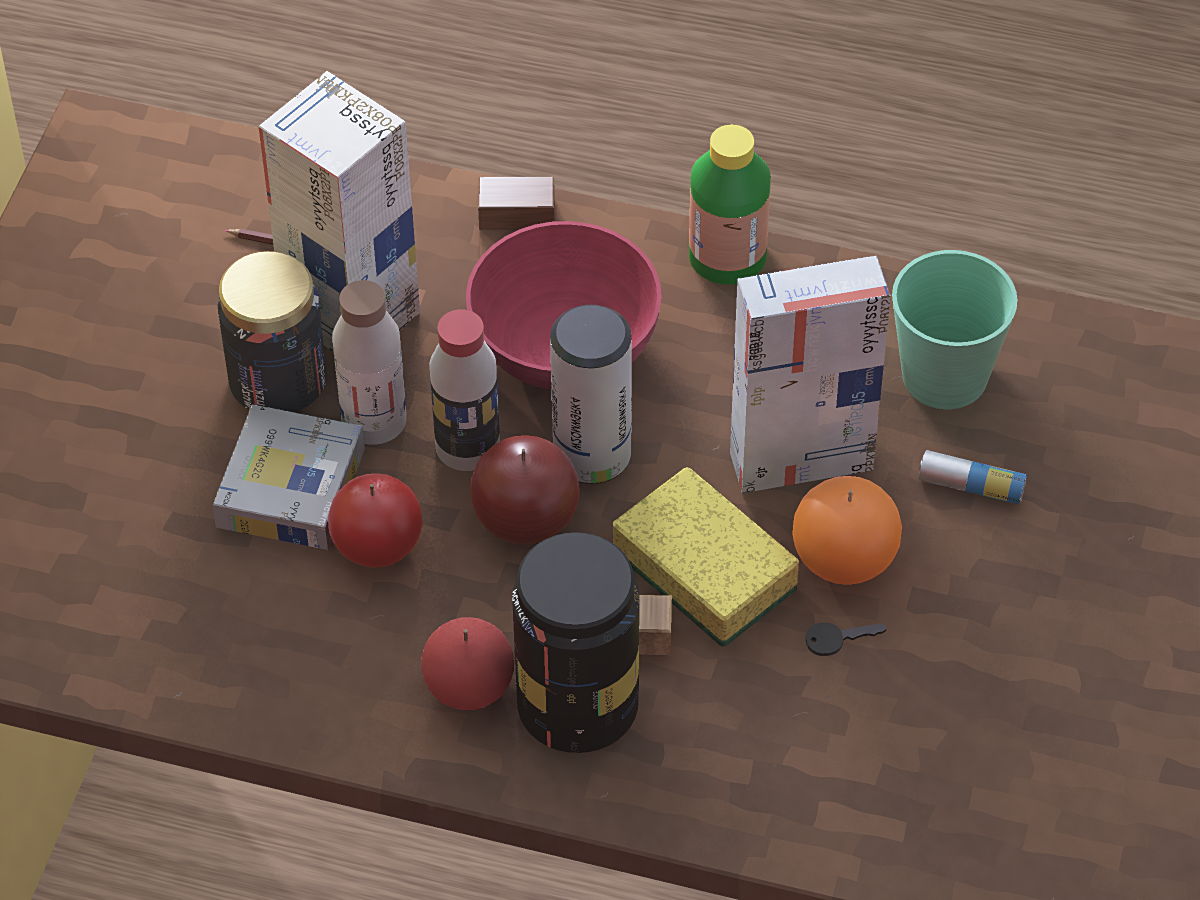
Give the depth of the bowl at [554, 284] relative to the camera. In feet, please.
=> 7.7
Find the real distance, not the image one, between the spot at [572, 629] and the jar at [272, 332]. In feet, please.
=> 1.1
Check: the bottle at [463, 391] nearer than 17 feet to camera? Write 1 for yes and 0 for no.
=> 1
